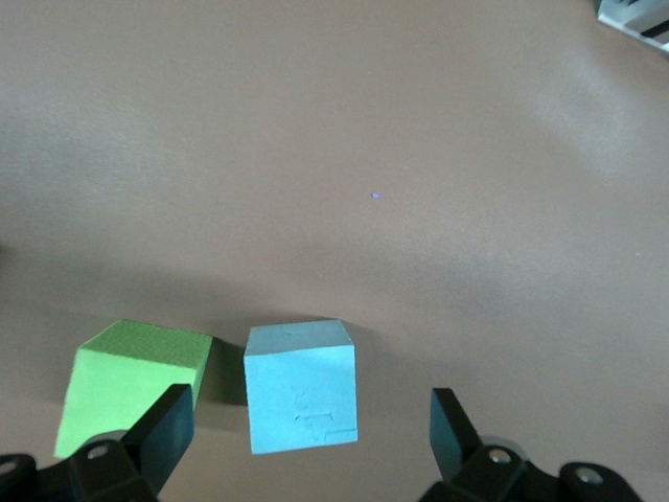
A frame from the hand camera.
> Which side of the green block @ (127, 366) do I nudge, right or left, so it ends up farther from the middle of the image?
Right
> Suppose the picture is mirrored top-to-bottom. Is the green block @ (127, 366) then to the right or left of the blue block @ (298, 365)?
Left
